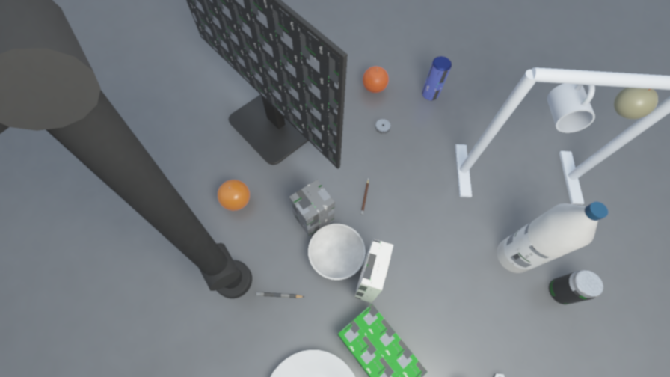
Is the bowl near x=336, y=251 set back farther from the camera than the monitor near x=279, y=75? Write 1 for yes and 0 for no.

1

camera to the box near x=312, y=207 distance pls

81.3 cm

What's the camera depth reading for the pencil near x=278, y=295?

84.4 cm

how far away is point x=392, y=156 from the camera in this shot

101.7 cm

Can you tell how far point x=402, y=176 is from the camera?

99.0 cm

